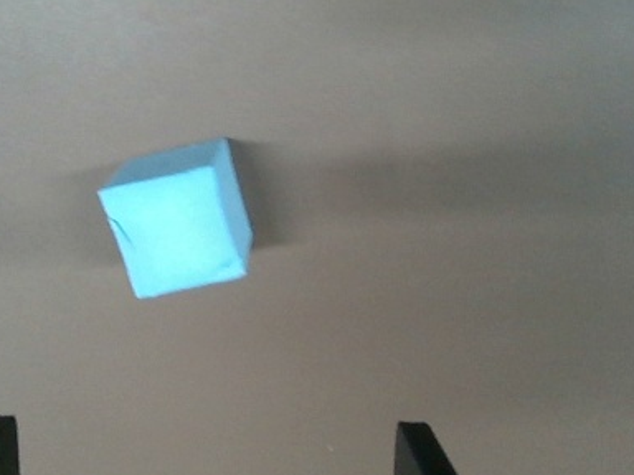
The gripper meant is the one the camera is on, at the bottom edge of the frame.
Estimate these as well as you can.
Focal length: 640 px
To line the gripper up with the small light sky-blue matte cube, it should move 26 mm left and 52 mm up.
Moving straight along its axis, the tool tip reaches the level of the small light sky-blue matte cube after 157 mm.
